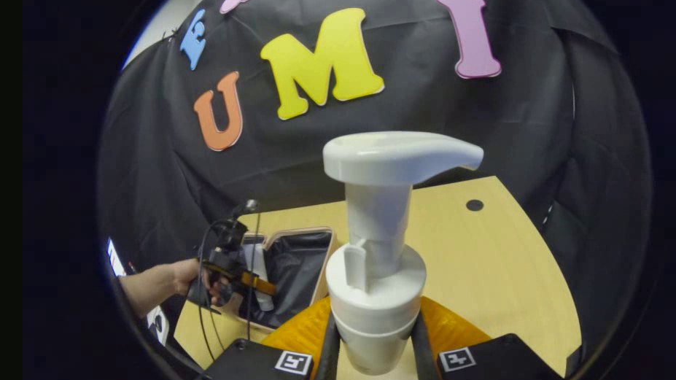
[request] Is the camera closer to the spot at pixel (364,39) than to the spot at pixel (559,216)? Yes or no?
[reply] yes
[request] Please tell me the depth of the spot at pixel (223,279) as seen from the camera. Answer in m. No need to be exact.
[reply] approx. 0.43 m
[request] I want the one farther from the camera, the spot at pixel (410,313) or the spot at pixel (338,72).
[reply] the spot at pixel (338,72)
